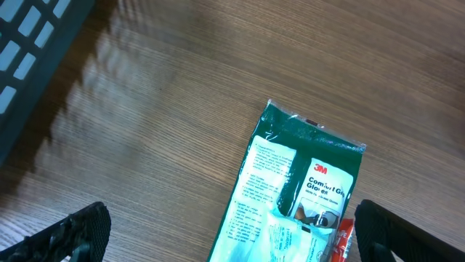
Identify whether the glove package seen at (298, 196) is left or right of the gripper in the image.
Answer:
right
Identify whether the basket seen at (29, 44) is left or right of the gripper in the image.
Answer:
left
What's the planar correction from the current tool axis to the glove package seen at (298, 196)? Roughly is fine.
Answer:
right: 7 cm and down: 11 cm
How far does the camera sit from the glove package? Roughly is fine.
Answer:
27 cm
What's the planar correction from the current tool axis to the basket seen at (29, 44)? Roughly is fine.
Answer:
left: 20 cm and up: 5 cm
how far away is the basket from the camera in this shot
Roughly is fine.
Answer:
23 cm
